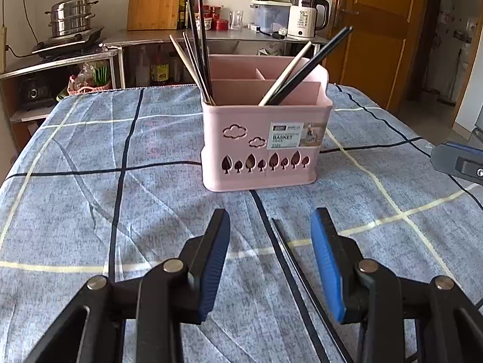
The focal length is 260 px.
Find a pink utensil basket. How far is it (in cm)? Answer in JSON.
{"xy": [254, 147], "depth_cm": 29.6}
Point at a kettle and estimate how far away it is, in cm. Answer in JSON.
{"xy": [302, 25], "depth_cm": 124.4}
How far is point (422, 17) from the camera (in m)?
1.54
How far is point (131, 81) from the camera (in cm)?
130.0
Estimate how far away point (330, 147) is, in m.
0.42
